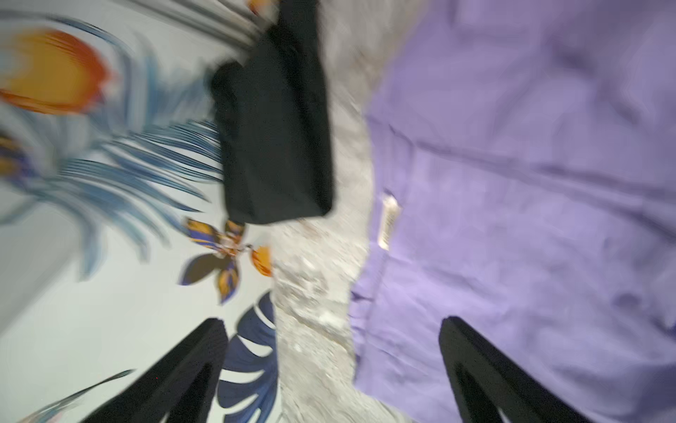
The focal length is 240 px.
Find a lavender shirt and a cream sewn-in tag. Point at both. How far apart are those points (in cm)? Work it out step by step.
Lavender shirt: at (522, 116), depth ~ 15.4 cm
Cream sewn-in tag: at (390, 206), depth ~ 21.8 cm
Gap in the image plane ~ 9.0 cm
Depth gap = 21.8 - 15.4 = 6.4 cm
Distance = sqrt(gap in the image plane**2 + depth gap**2) = sqrt(9.0**2 + 6.4**2) = 11.0 cm
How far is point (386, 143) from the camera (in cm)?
21.6
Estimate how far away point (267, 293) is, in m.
0.41
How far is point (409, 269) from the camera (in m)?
0.21
